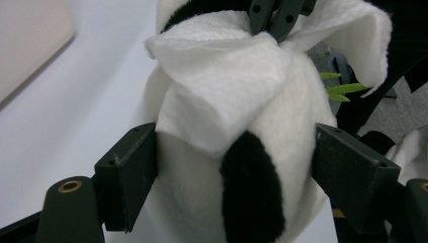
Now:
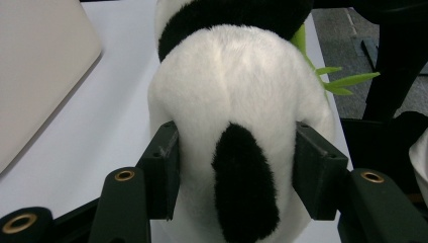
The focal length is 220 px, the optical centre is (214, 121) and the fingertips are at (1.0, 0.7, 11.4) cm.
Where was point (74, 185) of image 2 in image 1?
[25, 187]
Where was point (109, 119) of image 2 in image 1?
[76, 112]
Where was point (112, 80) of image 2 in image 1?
[84, 67]
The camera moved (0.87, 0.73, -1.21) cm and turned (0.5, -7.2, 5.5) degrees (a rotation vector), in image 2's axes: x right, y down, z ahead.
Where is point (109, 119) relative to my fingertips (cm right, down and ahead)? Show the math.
Same point in image 1: (76, 112)
Lens distortion: small
With the camera's turn undone = (76, 112) rotated by (-0.5, 7.2, -5.5) degrees = (112, 126)
Shift in y = 126 - 119 = 7 px, too small to triangulate
Depth by eye ≈ 25.6 cm
Right of the camera = (x - centre x) × depth / focal length = (109 - 214) × 25.6 / 220 = -12.2 cm
Down from the camera = (y - centre y) × depth / focal length = (119 - 121) × 25.6 / 220 = -0.2 cm
From the fingertips = (right, down, depth) - fingertips = (-12.2, -0.2, 25.6) - (1.0, 0.7, 11.4) = (-13.2, -0.9, 14.2) cm
Between the fingers? no
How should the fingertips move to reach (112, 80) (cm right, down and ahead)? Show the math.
Same point in image 1: (84, 67)
Lens distortion: small
With the camera's turn undone = (84, 67) rotated by (-0.5, 7.2, -5.5) degrees = (115, 83)
Shift in x = 115 - 112 = 3 px, too small to triangulate
Depth by eye ≈ 29.8 cm
Right of the camera = (x - centre x) × depth / focal length = (112 - 214) × 29.8 / 220 = -13.8 cm
Down from the camera = (y - centre y) × depth / focal length = (80 - 121) × 29.8 / 220 = -5.6 cm
From the fingertips = (right, down, depth) - fingertips = (-13.8, -5.6, 29.8) - (1.0, 0.7, 11.4) = (-14.8, -6.3, 18.4) cm
Between the fingers? no
